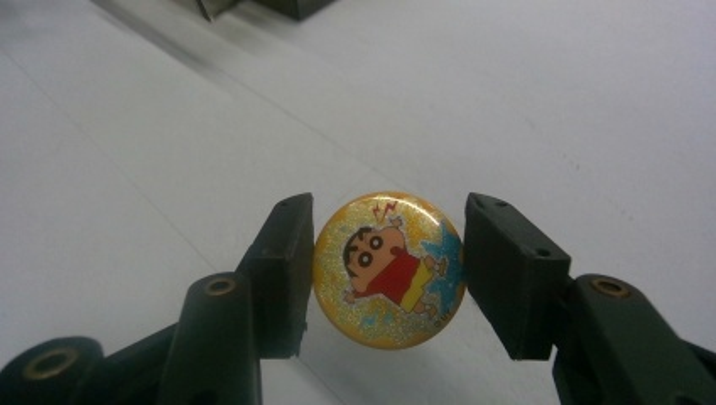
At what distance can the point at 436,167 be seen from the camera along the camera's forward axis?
0.20m

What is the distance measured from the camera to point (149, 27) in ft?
0.96

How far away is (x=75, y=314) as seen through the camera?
16.1 centimetres

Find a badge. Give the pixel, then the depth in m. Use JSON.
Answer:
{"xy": [389, 269], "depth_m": 0.085}

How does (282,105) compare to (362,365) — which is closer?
(362,365)

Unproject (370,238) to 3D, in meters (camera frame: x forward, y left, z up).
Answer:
(0.086, -0.003, -0.009)

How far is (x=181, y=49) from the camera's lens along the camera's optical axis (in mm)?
273

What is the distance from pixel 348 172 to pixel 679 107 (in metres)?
0.20

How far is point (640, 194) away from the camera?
18.3 cm

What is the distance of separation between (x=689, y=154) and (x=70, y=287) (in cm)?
31.9

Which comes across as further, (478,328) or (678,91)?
(678,91)

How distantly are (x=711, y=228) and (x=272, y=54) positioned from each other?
0.888 ft

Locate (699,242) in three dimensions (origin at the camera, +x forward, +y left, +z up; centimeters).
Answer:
(16.7, -15.7, -1.8)

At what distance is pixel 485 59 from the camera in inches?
9.78

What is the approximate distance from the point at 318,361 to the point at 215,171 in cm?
11.8

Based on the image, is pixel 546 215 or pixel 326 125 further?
pixel 326 125

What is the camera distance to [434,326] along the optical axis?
8.5 centimetres

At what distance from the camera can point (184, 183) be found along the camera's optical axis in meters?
0.20
